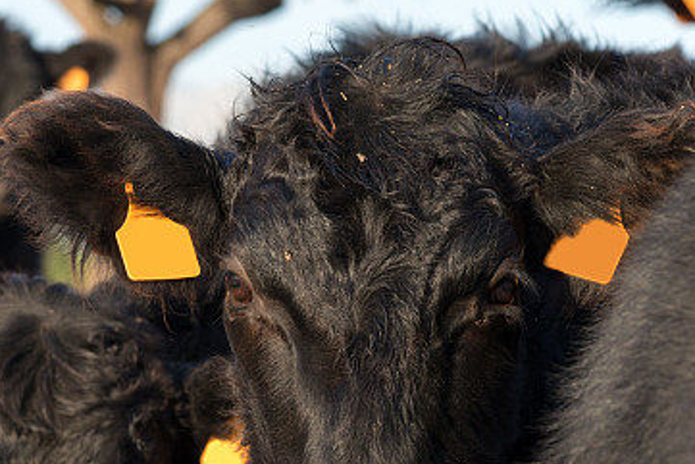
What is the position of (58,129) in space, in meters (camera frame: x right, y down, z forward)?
(-0.73, -0.26, 4.04)

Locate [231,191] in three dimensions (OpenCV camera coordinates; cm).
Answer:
(-30, -10, 412)

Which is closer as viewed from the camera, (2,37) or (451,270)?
(451,270)

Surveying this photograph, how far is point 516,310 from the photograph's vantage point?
3784 mm

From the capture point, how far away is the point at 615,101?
174 inches

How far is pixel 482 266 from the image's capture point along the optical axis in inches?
147

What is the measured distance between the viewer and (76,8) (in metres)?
16.4

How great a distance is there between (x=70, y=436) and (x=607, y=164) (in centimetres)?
163

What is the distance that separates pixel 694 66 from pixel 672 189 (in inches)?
65.2

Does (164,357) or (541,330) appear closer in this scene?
(541,330)

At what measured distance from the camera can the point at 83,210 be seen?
4285 millimetres

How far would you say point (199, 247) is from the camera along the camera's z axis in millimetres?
4203

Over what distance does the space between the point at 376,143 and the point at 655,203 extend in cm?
69

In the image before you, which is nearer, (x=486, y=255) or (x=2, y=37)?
(x=486, y=255)

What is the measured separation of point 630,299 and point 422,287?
78cm

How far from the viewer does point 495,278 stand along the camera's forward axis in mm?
3757

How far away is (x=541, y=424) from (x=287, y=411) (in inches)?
23.4

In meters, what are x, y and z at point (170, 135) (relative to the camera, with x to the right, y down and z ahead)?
(-0.45, -0.25, 4.08)

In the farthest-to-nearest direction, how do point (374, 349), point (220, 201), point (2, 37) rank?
1. point (2, 37)
2. point (220, 201)
3. point (374, 349)

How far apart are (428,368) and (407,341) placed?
0.28ft

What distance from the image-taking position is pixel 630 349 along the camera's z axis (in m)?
2.80

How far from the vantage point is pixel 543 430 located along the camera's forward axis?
3.60m

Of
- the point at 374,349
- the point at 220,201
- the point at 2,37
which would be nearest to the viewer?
the point at 374,349
